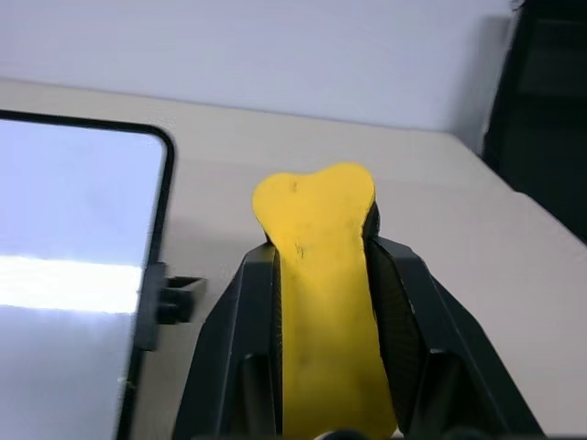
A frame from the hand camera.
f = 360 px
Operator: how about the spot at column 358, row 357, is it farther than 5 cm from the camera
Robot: yes
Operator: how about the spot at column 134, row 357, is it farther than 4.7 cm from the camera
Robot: yes
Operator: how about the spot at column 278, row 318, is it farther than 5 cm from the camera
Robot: yes
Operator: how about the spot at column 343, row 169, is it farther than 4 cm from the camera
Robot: yes
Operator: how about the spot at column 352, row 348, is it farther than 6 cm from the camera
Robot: yes
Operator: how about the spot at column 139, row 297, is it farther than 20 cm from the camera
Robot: no
